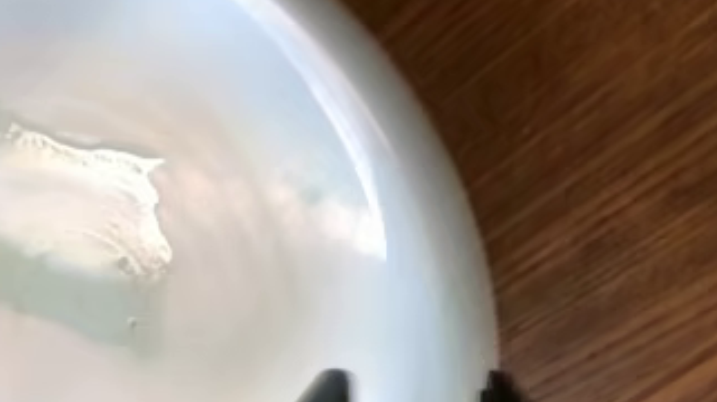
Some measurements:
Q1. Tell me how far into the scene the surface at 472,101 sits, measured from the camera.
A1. 0.137 m

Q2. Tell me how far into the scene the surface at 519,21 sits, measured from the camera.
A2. 0.130 m

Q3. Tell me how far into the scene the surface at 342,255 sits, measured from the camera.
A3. 0.144 m

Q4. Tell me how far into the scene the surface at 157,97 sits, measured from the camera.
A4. 0.144 m

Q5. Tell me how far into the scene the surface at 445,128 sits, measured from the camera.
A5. 0.141 m

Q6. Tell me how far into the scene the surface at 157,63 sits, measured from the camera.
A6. 0.142 m

